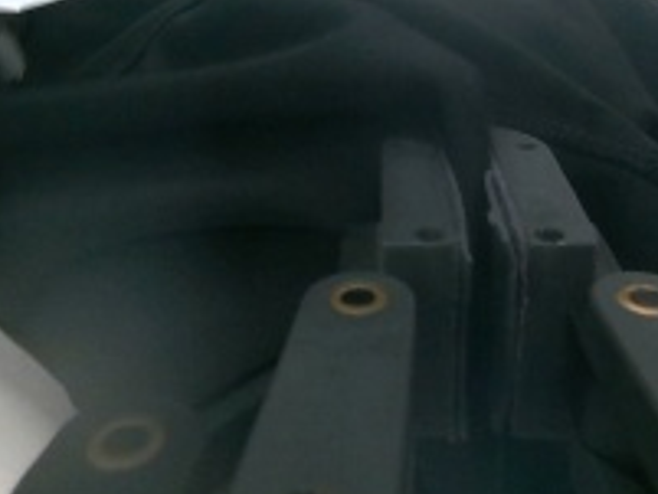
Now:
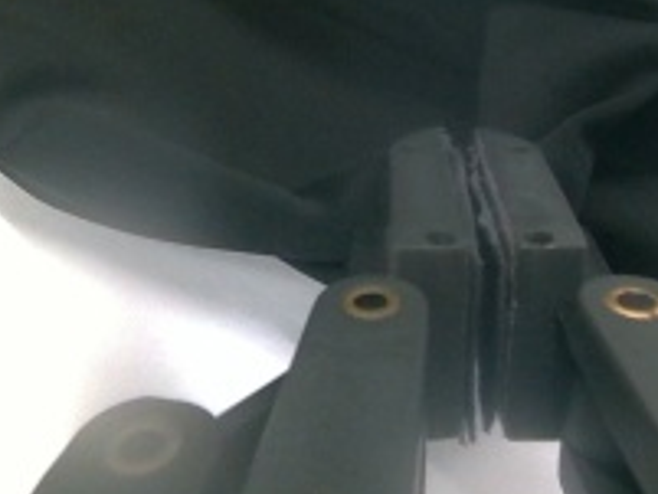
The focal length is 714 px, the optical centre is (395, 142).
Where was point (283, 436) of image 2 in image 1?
on the gripper
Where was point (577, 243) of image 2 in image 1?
on the gripper
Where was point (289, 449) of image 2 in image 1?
on the gripper
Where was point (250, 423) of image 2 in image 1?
on the gripper
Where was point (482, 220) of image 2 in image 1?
on the gripper
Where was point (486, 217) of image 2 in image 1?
on the gripper
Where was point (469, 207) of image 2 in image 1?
on the gripper
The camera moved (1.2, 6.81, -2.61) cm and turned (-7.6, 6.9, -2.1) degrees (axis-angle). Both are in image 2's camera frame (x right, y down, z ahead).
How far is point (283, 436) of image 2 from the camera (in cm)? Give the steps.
In image 1: it moves with the camera, so can't triangulate
Depth ≈ 5.3 cm
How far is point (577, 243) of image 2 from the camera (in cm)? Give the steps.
In image 1: it moves with the camera, so can't triangulate
Depth ≈ 7.7 cm
